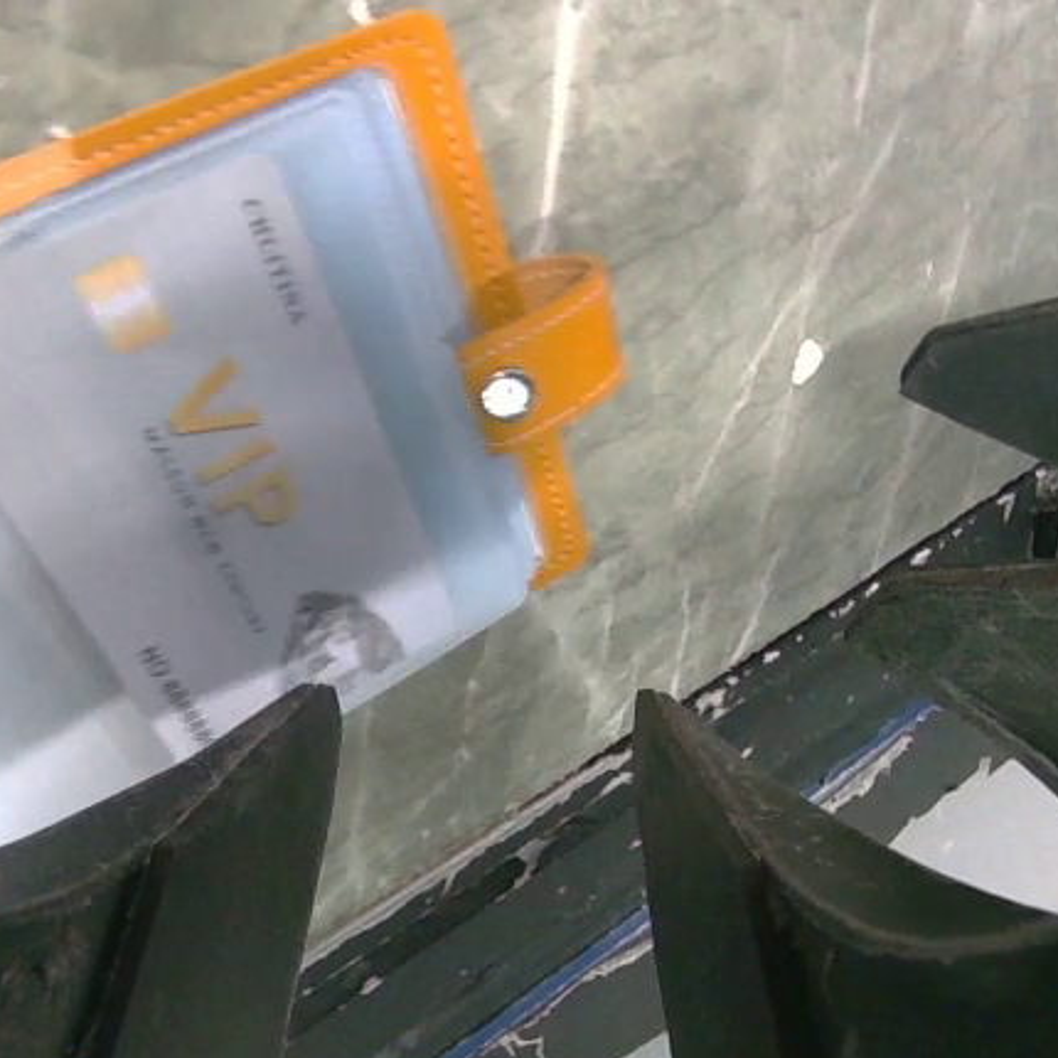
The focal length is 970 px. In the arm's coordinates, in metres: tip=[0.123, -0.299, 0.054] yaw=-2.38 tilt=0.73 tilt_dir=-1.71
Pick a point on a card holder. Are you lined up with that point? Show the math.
Card holder: at (237, 357)
Where the gripper would land if lowered vertically: (423, 634)
Offset right in the image ~ -0.028 m
Offset up in the image ~ 0.053 m
Image right, in the arm's axes = (cos(yaw), sin(yaw)) = (cos(-2.38), sin(-2.38)) = (-0.724, -0.690)
Image up, in the arm's axes = (-sin(yaw), cos(yaw)) = (0.690, -0.724)
Move = offset right * image right + offset up * image up = -0.028 * (-0.724, -0.690) + 0.053 * (0.690, -0.724) = (0.057, -0.019) m
Goal = tip + move = (0.123, -0.299) + (0.057, -0.019) = (0.180, -0.318) m
Length of the move = sqrt(0.057**2 + (-0.019)**2) = 0.060 m
Lined up (within 0.02 m)? 0.060 >= 0.02, so no
